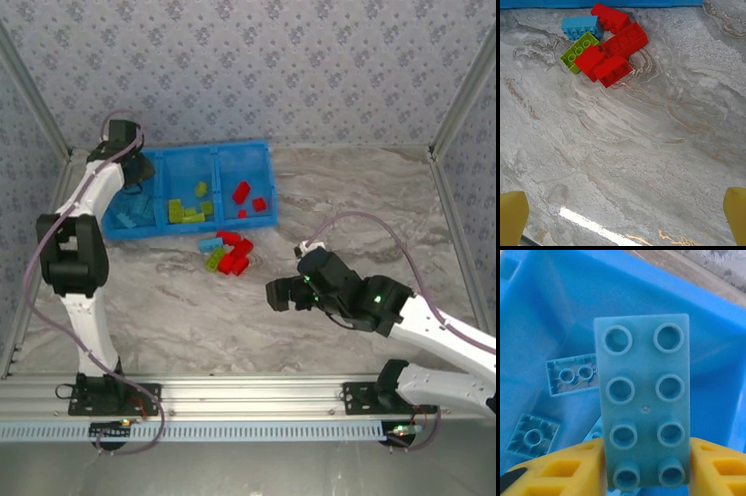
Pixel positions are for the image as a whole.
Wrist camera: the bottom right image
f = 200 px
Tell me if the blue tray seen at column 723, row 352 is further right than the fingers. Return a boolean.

true

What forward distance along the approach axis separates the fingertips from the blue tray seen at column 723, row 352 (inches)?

2.7 in more.

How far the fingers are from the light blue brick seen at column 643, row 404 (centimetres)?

The gap is 3.2 cm.

